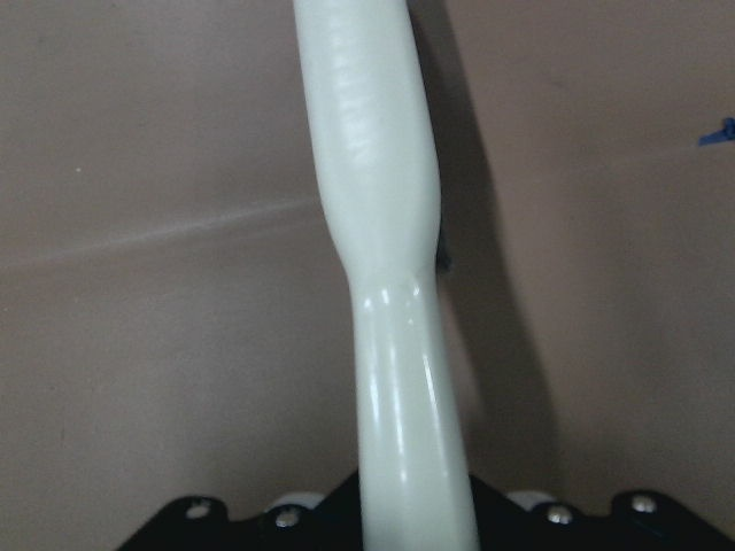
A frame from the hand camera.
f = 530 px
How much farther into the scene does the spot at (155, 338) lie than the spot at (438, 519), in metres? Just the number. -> 0.124
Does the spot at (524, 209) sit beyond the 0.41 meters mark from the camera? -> no
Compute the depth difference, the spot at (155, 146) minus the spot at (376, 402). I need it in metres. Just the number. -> 0.130
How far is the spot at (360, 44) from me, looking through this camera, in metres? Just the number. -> 0.160
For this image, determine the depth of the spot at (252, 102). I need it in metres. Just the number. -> 0.249
